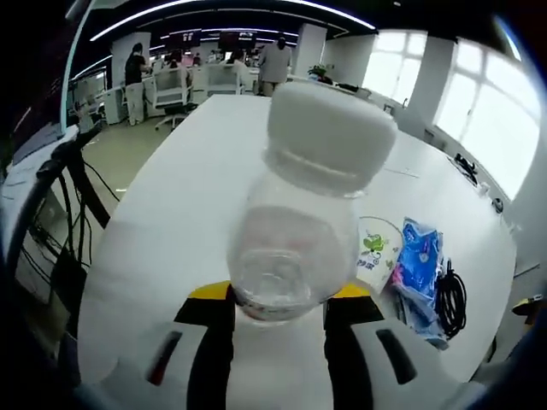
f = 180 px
**Could you work out the distance between the blue packet at (418,255) and the white table at (189,196)? A rough figure will do.**
around 35 centimetres

**Could you work out the distance between the spot at (274,339) and the spot at (225,254)? A rough figure will do.**
around 11 centimetres

**Could you work out the distance between the spot at (395,270) and the spot at (355,90)? A rough figure will do.**
around 343 centimetres

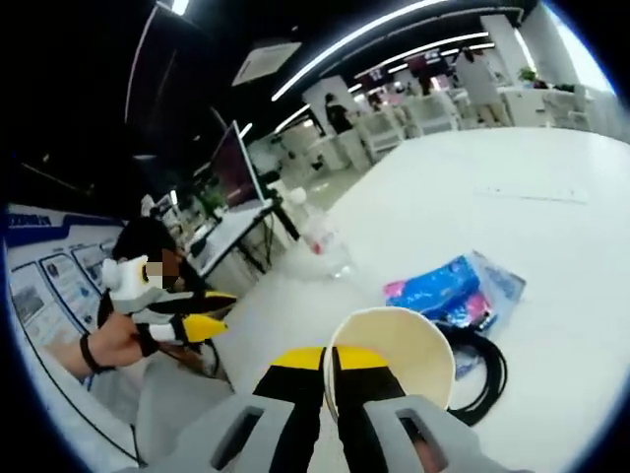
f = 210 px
**Could you work out the distance between the white paper cup at (394,345) and the spot at (319,83)? A rough figure will do.**
around 476 centimetres

**Could you work out the distance between the spot at (227,200) and the spot at (296,193)? A rough figure will do.**
around 53 centimetres

**Could you work out the distance between the spot at (345,167) and the spot at (370,143)? A rough figure will do.**
around 106 centimetres

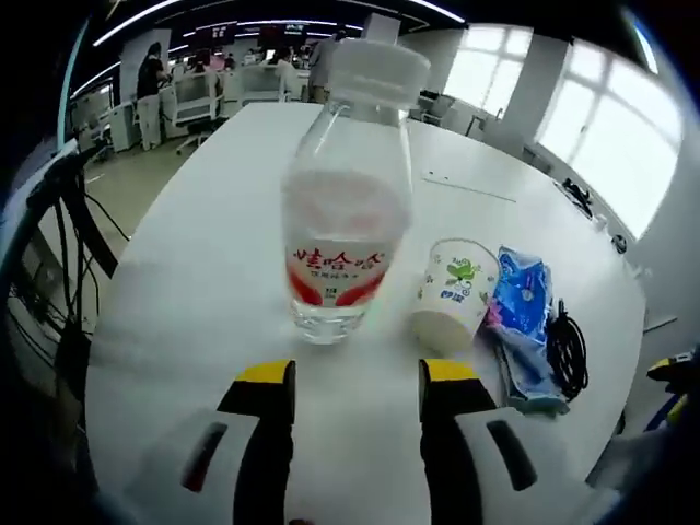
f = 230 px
**Could you work out the distance between the paper cup at (454,293) and the blue packet at (523,312)? A rough figure will do.**
around 11 centimetres

**Could you work out the distance between the spot at (520,420) and the white bench at (197,273)? A rough figure will do.**
around 24 centimetres

**Could you work out the distance between the spot at (222,261) and the spot at (436,323)? A rough figure will do.**
around 19 centimetres

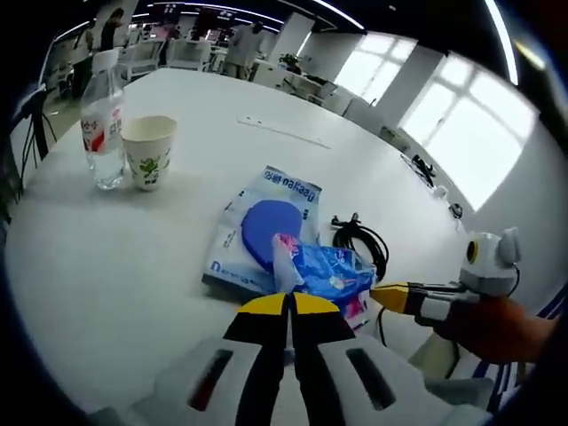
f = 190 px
**Could you work out the distance between the spot at (258,74) and the spot at (449,239)? A rough figure will do.**
around 316 centimetres

**Could you work out the distance between the spot at (369,88) and the paper cup at (145,152)? A rough figure will do.**
around 412 centimetres

**Could you work out the distance between the spot at (232,191) and the blue disc at (262,232)? A rough figure will do.**
around 9 centimetres

